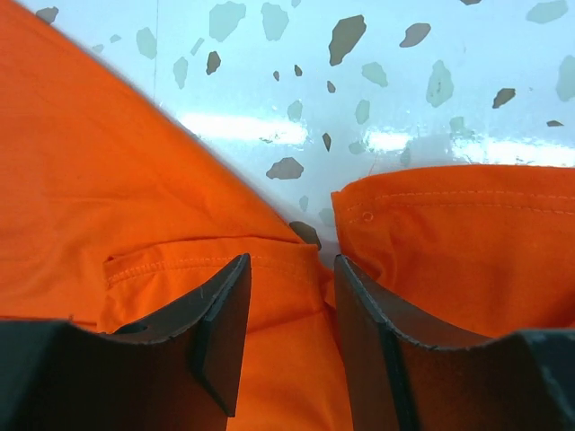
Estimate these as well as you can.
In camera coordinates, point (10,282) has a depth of 0.273 m.
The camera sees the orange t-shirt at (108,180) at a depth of 0.224 m.
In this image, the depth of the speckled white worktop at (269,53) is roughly 0.183 m.
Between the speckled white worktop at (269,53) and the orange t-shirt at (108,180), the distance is 0.129 m.
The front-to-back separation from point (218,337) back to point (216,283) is 0.022 m.
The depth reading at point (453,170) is 0.158 m.
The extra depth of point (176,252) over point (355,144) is 0.035 m.
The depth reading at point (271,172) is 0.193 m.
